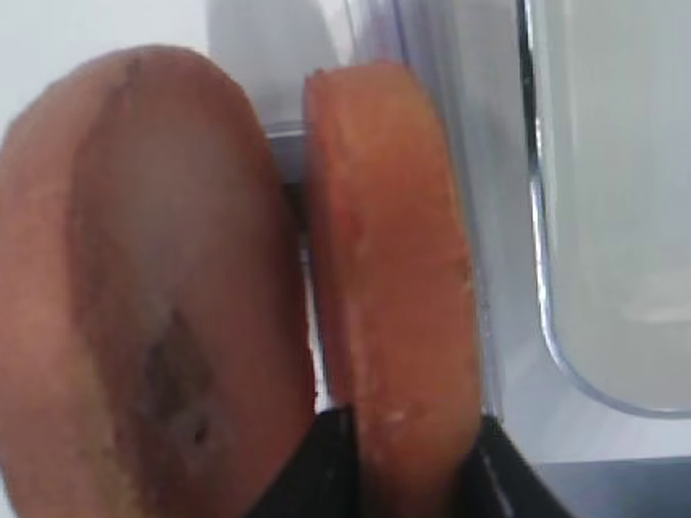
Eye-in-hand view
From the camera, how far is the spot at pixel x=196, y=294? Use cm.
Answer:
12.4
Which has the larger distance to the camera, the spot at pixel x=572, y=234 or the spot at pixel x=233, y=315?
Answer:
spot at pixel x=572, y=234
Taking the spot at pixel x=404, y=321 as the closer one, how much farther is the spot at pixel x=569, y=233? Use cm.
Answer:
8.4
please estimate depth for the spot at pixel x=677, y=483
Use cm.
Answer:
47.2
The spot at pixel x=588, y=37 — depth? Use cm.
Answer:
15.6
Not the pixel distance, the real one: how far is the spot at pixel x=196, y=294 from the spot at pixel x=404, y=321? Use cm.
Answer:
4.2
